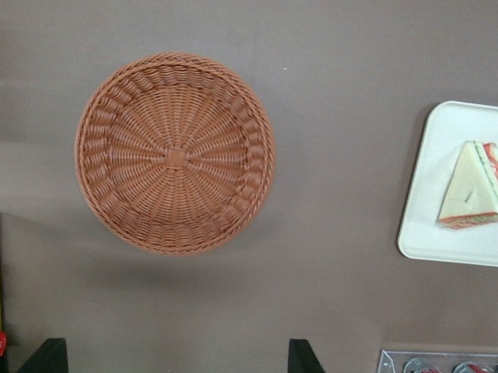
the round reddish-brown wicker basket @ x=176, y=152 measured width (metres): 0.289
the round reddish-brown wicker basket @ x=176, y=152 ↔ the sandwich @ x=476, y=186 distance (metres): 0.503
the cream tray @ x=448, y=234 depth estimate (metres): 0.654
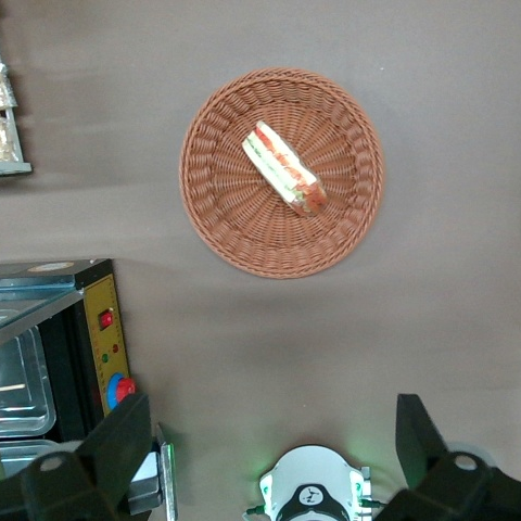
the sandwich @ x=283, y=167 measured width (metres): 0.049
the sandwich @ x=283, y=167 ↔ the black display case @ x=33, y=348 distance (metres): 0.440
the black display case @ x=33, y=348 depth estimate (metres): 0.598
